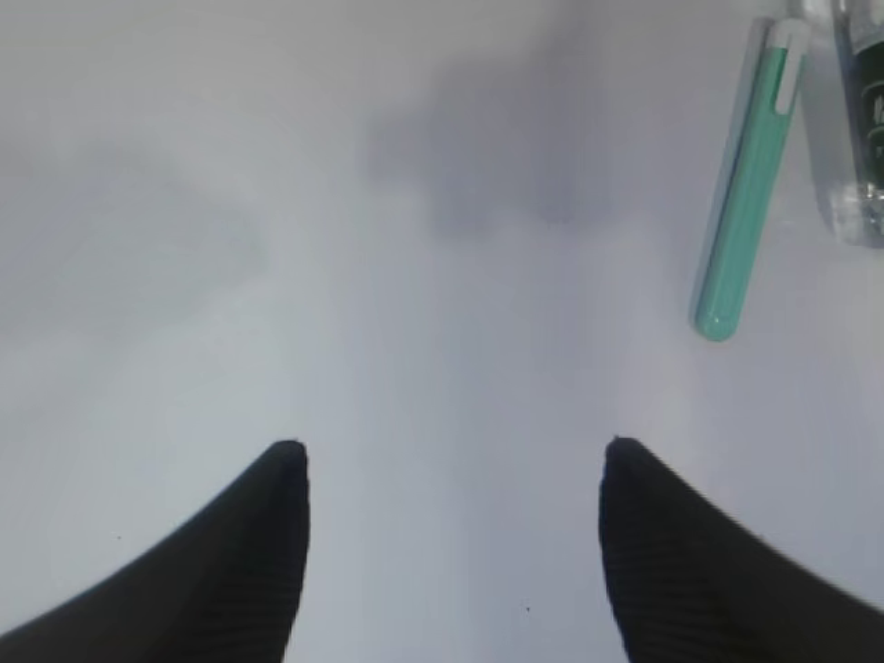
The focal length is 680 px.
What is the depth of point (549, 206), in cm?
26.8
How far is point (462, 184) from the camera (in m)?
0.262
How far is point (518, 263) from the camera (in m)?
0.268
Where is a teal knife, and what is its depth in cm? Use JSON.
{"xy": [746, 181], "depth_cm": 26.9}
